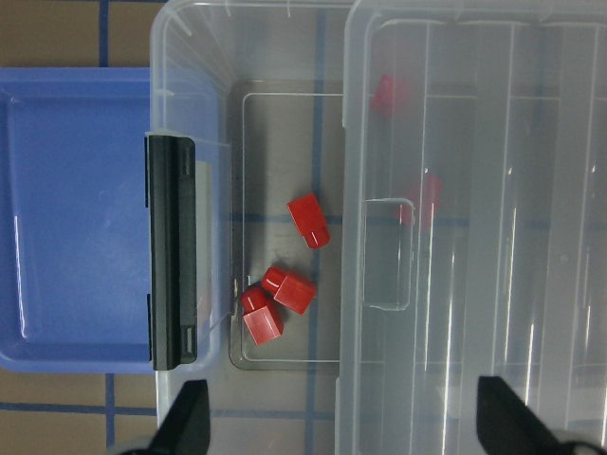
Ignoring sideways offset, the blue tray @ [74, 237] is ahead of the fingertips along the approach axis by 336 mm.
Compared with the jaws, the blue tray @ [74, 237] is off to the left.
